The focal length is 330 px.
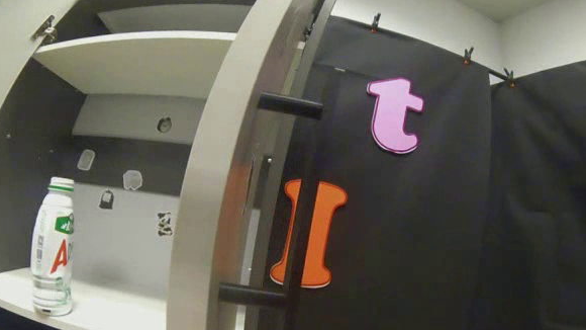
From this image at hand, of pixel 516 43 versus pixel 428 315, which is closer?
pixel 428 315

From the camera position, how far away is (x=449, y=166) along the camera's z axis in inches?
37.51

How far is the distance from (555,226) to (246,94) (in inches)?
38.60

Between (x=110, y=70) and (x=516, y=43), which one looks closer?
(x=110, y=70)

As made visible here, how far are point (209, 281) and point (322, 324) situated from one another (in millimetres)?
819

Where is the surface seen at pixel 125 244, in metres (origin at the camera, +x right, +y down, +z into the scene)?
(-0.360, 0.161, 0.602)

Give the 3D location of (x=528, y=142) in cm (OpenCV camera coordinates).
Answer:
(78.2, -14.6, 89.7)

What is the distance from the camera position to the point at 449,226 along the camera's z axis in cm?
89.0

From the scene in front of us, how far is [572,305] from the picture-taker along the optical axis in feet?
1.766

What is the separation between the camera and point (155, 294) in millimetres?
549

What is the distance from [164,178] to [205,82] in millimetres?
236

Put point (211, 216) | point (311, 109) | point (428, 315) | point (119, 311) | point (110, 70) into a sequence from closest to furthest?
point (211, 216), point (311, 109), point (119, 311), point (110, 70), point (428, 315)

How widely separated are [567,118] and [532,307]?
2.333 ft

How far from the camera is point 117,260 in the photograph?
590 millimetres

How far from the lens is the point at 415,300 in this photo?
81.7 cm

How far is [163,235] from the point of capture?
2.024 feet

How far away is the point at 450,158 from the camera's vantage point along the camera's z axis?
0.962 metres

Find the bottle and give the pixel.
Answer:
(53, 248)
